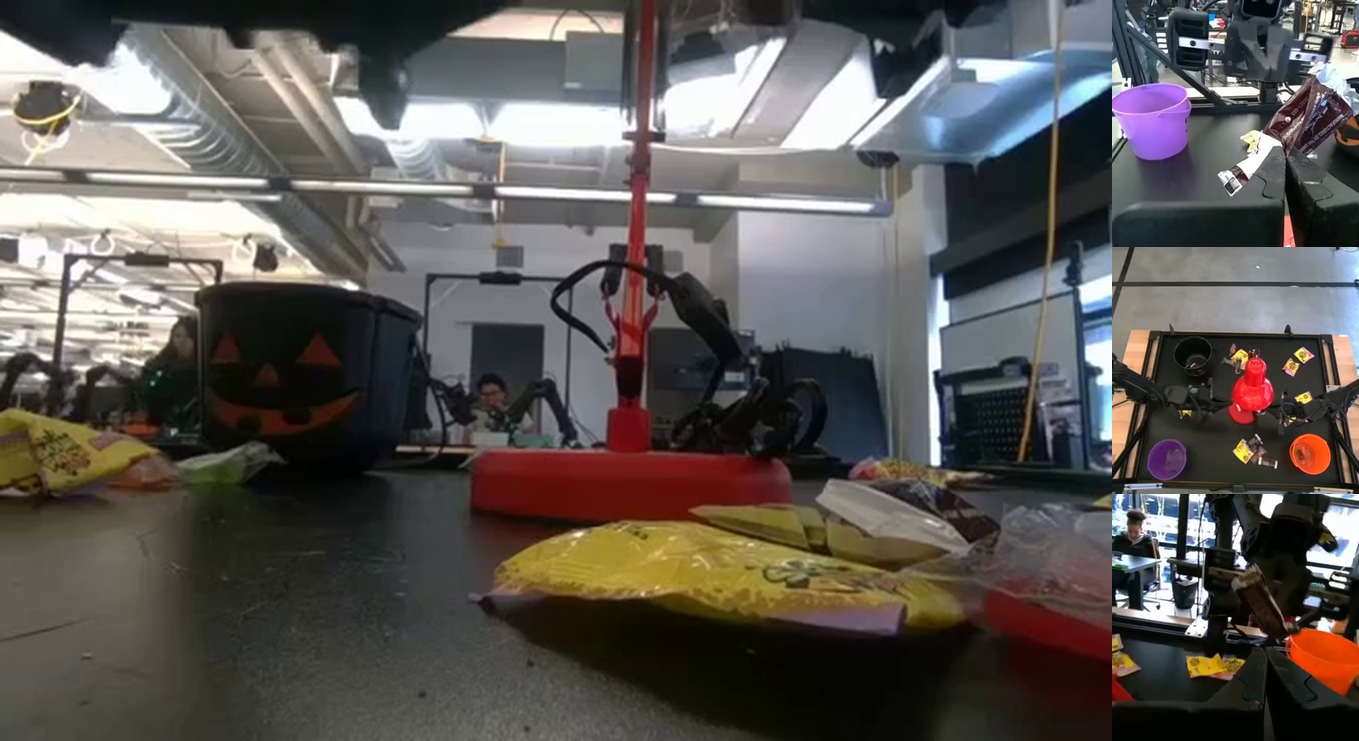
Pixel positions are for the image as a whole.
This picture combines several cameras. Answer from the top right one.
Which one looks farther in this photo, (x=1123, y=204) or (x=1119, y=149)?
(x=1119, y=149)

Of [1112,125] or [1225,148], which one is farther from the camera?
[1112,125]

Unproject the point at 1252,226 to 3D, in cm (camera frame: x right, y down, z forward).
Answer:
(0.3, 1.6, 3.4)

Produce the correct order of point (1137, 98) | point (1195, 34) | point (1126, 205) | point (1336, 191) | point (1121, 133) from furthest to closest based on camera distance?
point (1121, 133) → point (1137, 98) → point (1126, 205) → point (1195, 34) → point (1336, 191)

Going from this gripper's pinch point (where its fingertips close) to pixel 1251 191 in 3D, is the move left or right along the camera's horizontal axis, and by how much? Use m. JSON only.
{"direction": "left", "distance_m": 0.019}

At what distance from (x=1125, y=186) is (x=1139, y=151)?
74 mm

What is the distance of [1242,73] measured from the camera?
24.6cm

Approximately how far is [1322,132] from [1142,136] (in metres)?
0.39

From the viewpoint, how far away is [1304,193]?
6.8cm

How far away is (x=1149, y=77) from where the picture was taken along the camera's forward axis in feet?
2.05

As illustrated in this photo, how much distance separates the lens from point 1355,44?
4.67 meters

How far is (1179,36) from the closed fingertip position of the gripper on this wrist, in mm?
192

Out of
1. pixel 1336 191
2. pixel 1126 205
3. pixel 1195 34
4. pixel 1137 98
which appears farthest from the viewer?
pixel 1137 98

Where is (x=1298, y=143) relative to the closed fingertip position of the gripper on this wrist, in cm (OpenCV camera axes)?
(1.0, -0.8, 0.6)

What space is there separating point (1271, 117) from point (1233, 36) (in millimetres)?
408

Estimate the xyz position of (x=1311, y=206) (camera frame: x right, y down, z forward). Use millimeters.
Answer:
(22, 24, 62)

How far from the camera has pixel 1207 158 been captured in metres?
0.48

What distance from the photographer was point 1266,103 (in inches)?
25.57

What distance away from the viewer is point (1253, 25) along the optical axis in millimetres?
228

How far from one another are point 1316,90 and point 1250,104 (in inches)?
21.25

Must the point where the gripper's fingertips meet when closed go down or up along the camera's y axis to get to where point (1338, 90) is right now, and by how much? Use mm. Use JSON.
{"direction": "up", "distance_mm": 36}

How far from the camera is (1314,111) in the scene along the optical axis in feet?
0.36

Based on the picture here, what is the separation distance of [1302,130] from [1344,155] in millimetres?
409

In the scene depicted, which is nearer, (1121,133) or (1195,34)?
(1195,34)

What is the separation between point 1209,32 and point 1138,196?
0.30 meters

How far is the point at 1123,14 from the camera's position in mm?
558

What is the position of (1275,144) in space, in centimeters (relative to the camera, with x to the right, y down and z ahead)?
(2.1, 1.1, 11.6)
